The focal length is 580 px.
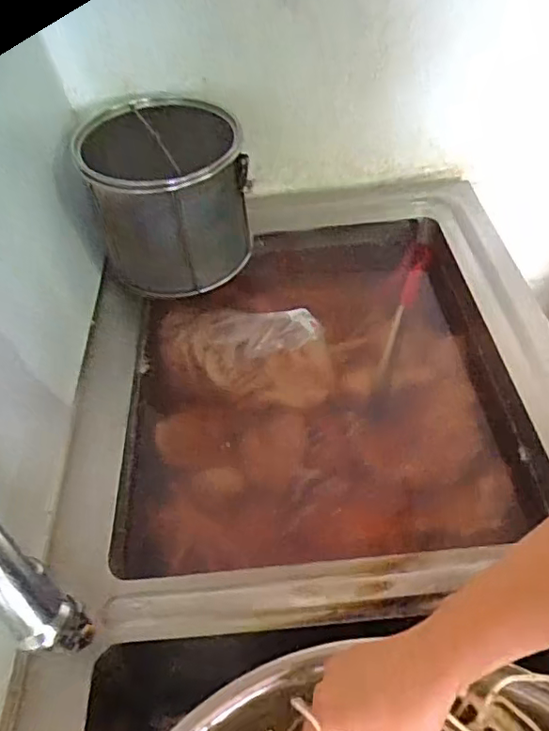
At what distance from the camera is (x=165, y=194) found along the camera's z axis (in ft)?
2.116

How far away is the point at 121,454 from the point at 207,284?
24.3 centimetres

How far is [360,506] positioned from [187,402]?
254 millimetres

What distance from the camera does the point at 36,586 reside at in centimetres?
20.7

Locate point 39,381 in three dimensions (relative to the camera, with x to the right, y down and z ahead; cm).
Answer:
(-22.9, 1.6, 56.4)

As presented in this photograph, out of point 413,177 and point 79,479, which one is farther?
point 413,177

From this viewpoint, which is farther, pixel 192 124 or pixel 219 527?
pixel 192 124

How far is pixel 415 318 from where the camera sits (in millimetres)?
778

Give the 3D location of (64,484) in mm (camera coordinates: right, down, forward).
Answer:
(-203, 115, 560)

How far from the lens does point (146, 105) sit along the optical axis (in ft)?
2.367

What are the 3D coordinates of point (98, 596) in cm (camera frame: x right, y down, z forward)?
(-14.5, 19.0, 47.9)

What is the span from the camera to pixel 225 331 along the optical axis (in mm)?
764

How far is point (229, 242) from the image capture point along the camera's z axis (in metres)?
0.730

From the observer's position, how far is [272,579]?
482 millimetres

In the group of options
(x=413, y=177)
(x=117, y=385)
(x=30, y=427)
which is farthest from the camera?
(x=413, y=177)

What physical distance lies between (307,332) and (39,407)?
0.320 m

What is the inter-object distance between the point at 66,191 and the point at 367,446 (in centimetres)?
45.4

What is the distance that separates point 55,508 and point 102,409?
5.25 inches

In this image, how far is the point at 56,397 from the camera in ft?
1.941

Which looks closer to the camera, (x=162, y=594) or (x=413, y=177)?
(x=162, y=594)

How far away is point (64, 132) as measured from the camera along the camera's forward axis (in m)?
0.694

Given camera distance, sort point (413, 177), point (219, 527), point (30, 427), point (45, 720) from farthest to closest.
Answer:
point (413, 177)
point (219, 527)
point (30, 427)
point (45, 720)

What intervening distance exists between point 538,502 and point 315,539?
22.0 cm
